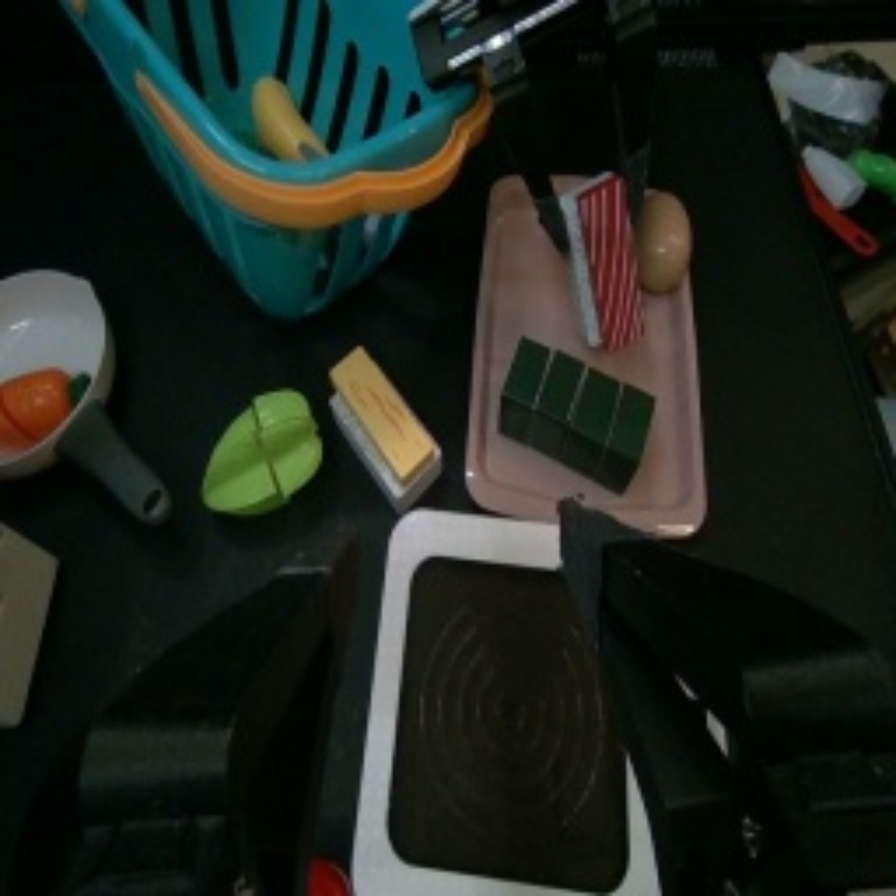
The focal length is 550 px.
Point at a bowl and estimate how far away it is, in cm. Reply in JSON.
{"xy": [50, 355], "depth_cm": 36.8}
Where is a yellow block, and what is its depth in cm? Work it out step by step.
Pixel: (386, 425)
Opposite edges: (354, 448), (407, 408)
Span in pixels = sqrt((407 - 354)^2 + (448 - 408)^2) = 66 px
Real span: about 3.7 cm
Distance from the camera = focal length * real span / span in pixels = 550 * 3.7 / 66 = 30.8 cm
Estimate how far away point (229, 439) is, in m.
0.32
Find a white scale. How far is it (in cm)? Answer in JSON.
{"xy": [519, 705], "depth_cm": 26.4}
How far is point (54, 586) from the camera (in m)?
0.32
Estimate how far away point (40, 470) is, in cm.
32.8
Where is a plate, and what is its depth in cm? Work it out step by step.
Pixel: (530, 299)
Opposite edges: (473, 346), (697, 366)
Span in pixels = sqrt((697 - 473)^2 + (366 - 346)^2) = 225 px
Real span: about 14.5 cm
Distance from the camera = focal length * real span / span in pixels = 550 * 14.5 / 225 = 35.4 cm
